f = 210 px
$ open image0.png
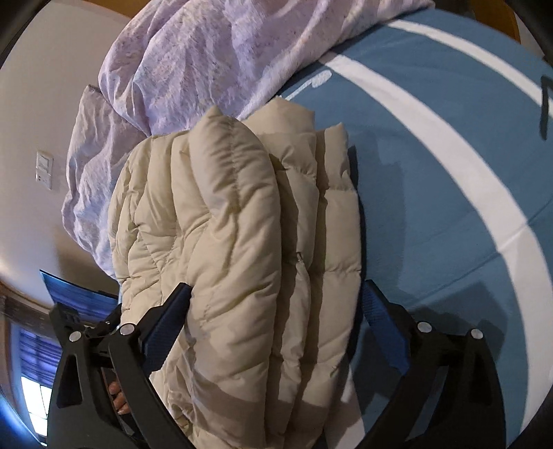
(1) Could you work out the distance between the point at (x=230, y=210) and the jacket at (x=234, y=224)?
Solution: 0.3 inches.
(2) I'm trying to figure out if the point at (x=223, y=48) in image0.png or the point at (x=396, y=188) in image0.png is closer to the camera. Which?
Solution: The point at (x=396, y=188) in image0.png.
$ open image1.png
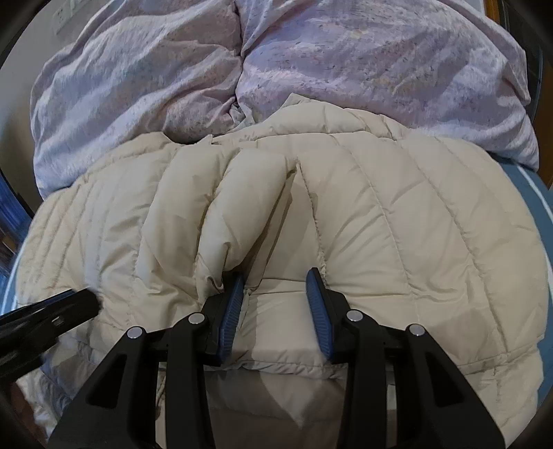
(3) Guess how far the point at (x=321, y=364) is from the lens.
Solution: 3.0 inches.
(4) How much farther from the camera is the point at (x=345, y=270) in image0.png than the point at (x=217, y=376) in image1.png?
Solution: 1.2 inches.
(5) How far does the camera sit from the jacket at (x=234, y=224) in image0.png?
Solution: 3.6 inches.
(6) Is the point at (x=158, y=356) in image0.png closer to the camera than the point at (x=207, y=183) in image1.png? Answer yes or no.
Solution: Yes.
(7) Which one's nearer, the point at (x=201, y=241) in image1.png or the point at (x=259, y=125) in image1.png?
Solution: The point at (x=201, y=241) in image1.png.
